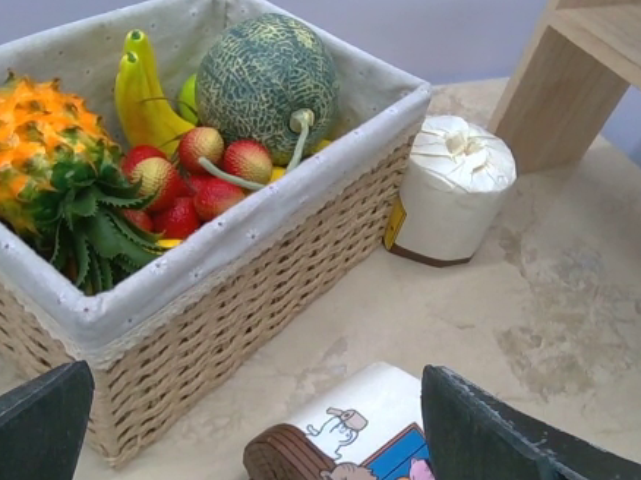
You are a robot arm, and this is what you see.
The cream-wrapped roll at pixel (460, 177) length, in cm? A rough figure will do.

Roughly 14 cm at its longest.

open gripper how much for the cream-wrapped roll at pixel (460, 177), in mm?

My estimate is 92 mm.

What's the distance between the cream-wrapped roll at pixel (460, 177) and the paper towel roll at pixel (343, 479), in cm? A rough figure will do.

Roughly 30 cm in a straight line.

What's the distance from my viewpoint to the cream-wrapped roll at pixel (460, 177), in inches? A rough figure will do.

20 in from the camera.

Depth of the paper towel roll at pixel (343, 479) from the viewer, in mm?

Roughly 321 mm from the viewpoint.

